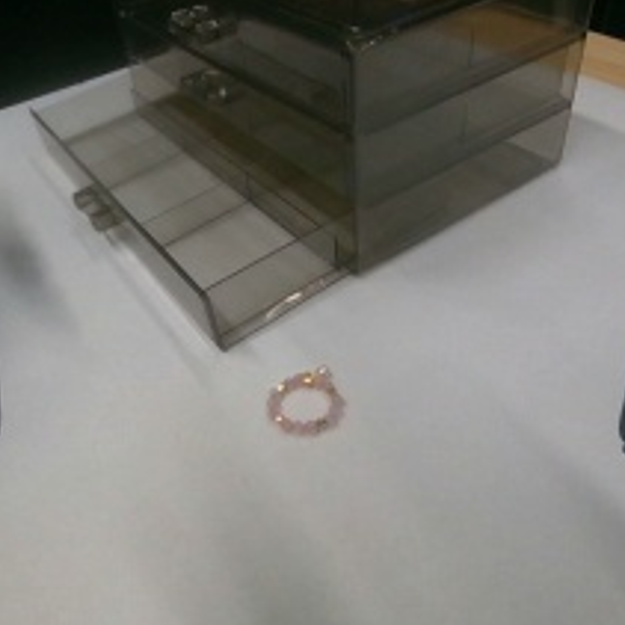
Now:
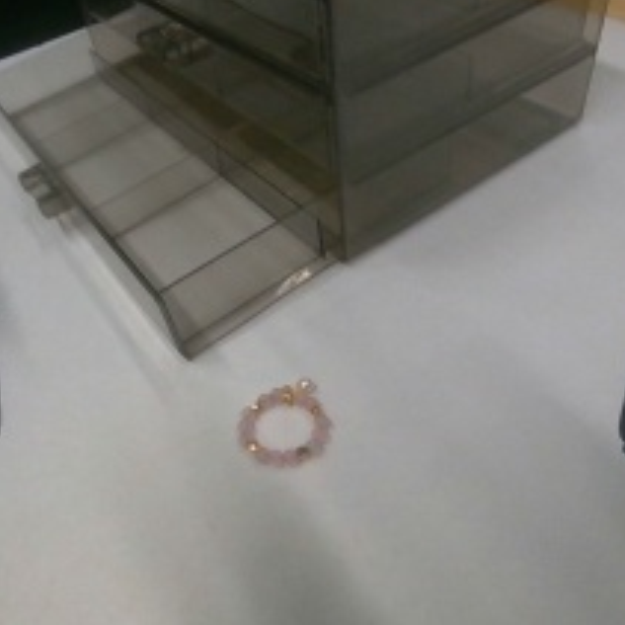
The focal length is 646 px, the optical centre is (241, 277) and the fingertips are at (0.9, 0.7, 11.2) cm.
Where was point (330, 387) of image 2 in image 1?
[344, 374]
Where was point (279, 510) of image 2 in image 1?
[302, 469]
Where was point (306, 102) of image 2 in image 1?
[328, 139]
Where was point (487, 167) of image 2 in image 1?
[478, 200]
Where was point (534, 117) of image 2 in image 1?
[519, 158]
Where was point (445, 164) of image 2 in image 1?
[442, 196]
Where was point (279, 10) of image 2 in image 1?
[305, 62]
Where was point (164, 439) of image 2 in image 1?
[203, 413]
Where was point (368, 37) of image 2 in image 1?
[382, 88]
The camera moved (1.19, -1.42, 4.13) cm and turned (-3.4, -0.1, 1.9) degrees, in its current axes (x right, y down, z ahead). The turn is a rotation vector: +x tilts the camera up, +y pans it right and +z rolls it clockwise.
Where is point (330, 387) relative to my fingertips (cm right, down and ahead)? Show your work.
Same point in image 1: (344, 374)
Lens distortion: small
With the camera's turn undone = (344, 374) rotated by (3.4, 0.1, -1.9) degrees = (347, 332)
Parallax in y = 332 - 387 = -55 px
Pixels from centre = 332 - 277 = 55 px
Depth = (focal length × move down - pixels from centre × move ahead) / parallax = (646 × (-1.42) - 55 × 4.13) / (-55) = (-917.32 - 227.15) / (-55) = -1144.47 / (-55) = 20.8 cm
Right of the camera = (x - centre x) × depth / focal length = (330 - 241) × 20.8 / 646 = 2.9 cm
Down from the camera = (y - centre y) × depth / focal length = (387 - 277) × 20.8 / 646 = 3.5 cm
Offset = (right, down, depth) - fingertips = (2.9, 3.5, 20.8) - (0.9, 0.7, 11.2) = (2.0, 2.8, 9.6) cm
Between the fingers? no
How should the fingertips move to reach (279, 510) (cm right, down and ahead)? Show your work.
Same point in image 1: (302, 469)
Lens distortion: small
With the camera's turn undone = (302, 469) rotated by (3.4, 0.1, -1.9) degrees = (308, 426)
Parallax in y = 426 - 510 = -84 px
Pixels from centre = 426 - 277 = 149 px
Depth = (focal length × move down - pixels from centre × move ahead) / parallax = (646 × (-1.42) - 149 × 4.13) / (-84) = (-917.32 - 615.37) / (-84) = -1532.69 / (-84) = 18.2 cm
Right of the camera = (x - centre x) × depth / focal length = (279 - 241) × 18.2 / 646 = 1.1 cm
Down from the camera = (y - centre y) × depth / focal length = (510 - 277) × 18.2 / 646 = 6.6 cm
Offset = (right, down, depth) - fingertips = (1.1, 6.6, 18.2) - (0.9, 0.7, 11.2) = (0.2, 5.9, 7.0) cm
Between the fingers? no
